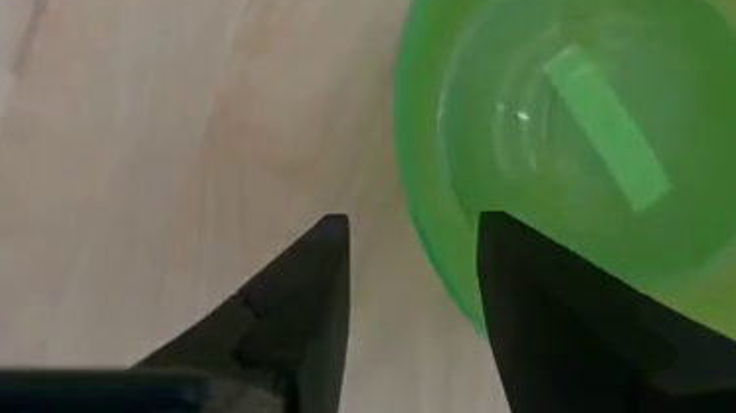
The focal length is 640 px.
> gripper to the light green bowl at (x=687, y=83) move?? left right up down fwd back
right 7.4 centimeters; up 1.1 centimeters; forward 5.7 centimeters
